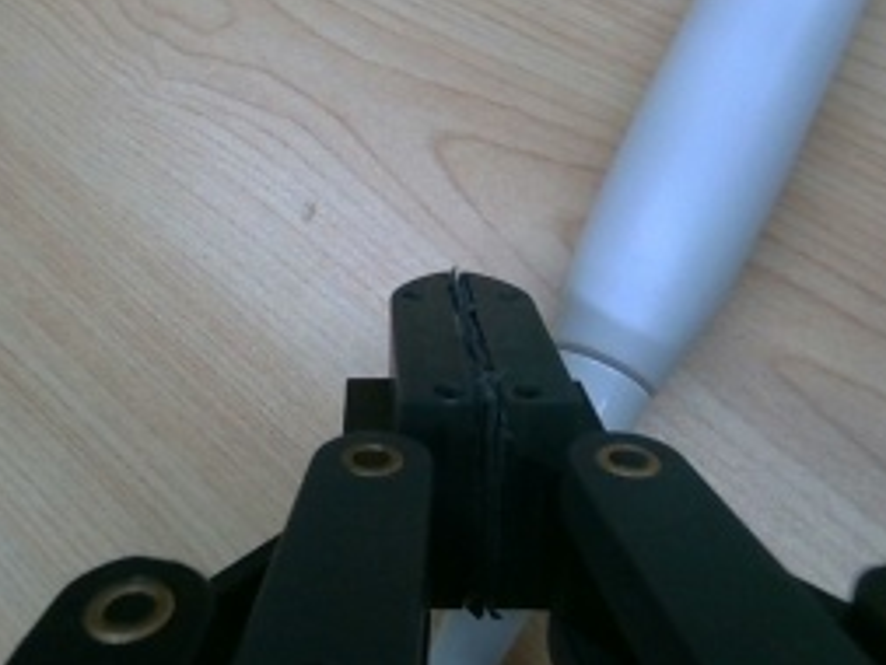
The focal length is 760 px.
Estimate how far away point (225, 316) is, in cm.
13.4
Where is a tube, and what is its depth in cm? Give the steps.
Pixel: (733, 92)
Endpoints: (648, 90), (789, 161)
Size in the image = sqrt((789 - 648)^2 + (161 - 90)^2) = 158 px
Actual size: about 2.4 cm
Distance from the camera = focal length * actual size / size in the image = 760 * 2.4 / 158 = 11.5 cm
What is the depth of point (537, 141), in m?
0.137
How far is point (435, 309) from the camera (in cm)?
9.4
